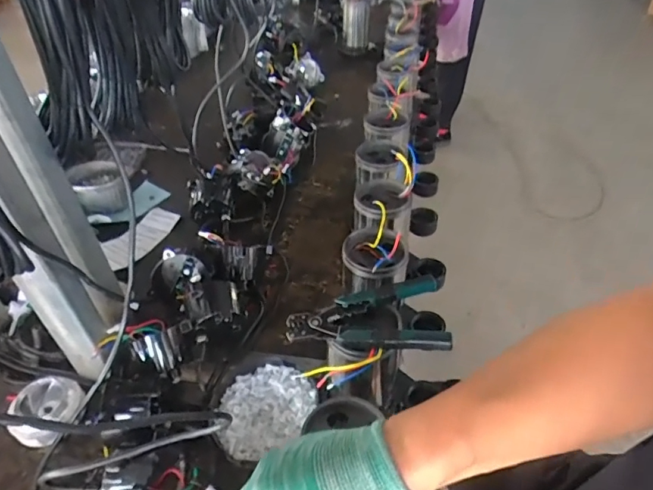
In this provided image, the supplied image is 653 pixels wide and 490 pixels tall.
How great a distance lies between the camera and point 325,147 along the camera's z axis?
1.178m

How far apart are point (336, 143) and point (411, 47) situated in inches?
12.47

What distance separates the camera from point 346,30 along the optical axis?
1.631m

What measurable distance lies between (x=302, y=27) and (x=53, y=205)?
1343 mm

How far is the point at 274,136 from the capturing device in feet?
3.605

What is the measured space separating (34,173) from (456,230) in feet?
5.139

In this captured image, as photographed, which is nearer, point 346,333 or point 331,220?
point 346,333

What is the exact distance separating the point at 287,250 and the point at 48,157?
0.452 m

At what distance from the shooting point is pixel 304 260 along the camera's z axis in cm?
89.2

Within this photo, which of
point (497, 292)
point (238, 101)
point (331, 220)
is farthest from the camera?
point (497, 292)

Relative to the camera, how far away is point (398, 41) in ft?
4.006

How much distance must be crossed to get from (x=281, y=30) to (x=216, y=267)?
3.740 ft

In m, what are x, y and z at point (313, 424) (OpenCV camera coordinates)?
(-0.013, 0.183, 0.481)

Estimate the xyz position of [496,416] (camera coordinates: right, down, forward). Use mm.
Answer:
(108, 109, 299)

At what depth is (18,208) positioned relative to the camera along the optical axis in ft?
1.590

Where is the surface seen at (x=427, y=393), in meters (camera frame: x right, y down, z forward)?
(0.141, 0.208, 0.660)

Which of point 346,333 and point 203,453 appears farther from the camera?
point 203,453

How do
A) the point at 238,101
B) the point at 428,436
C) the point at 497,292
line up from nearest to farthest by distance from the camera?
the point at 428,436 < the point at 238,101 < the point at 497,292

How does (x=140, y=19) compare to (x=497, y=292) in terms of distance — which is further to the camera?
(x=497, y=292)

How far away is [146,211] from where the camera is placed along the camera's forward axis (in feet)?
3.456

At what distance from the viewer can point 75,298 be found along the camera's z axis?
1.892 ft

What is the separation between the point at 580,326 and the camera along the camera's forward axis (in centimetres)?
33.8

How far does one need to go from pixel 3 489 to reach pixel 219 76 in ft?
2.803
